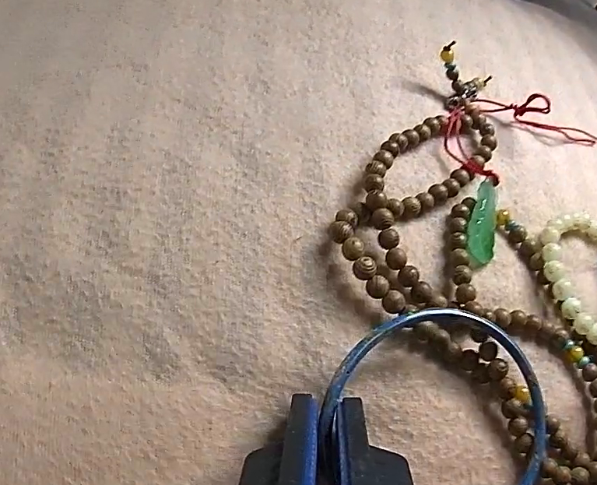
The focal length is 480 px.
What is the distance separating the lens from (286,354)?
129 mm

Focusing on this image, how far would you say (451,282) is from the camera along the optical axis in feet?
0.497

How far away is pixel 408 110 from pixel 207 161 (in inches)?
3.33

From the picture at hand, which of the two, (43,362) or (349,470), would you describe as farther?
(43,362)

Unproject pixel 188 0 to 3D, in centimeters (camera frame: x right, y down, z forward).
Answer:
(-4.8, -10.6, 18.7)

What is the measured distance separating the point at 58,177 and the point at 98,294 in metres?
0.042

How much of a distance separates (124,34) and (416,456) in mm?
182

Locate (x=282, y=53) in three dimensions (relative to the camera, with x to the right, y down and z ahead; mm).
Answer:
(-7, -76, 183)

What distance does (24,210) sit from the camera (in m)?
0.129

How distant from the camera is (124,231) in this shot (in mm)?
134

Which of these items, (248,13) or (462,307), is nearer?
(462,307)

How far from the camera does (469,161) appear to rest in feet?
0.566

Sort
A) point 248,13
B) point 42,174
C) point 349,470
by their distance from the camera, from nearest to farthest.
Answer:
point 349,470, point 42,174, point 248,13

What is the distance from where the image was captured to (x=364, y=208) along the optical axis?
0.150m

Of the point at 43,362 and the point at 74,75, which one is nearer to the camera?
the point at 43,362

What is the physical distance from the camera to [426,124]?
0.575 feet

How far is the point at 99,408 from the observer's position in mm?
110

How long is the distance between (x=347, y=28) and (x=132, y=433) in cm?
18.2

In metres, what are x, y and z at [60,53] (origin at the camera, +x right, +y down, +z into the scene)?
(-0.092, -0.074, 0.158)

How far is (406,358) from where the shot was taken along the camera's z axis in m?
0.136

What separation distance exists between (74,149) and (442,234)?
12.6 cm

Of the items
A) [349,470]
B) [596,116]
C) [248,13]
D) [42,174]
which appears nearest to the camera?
[349,470]

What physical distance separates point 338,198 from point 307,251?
2.3 cm
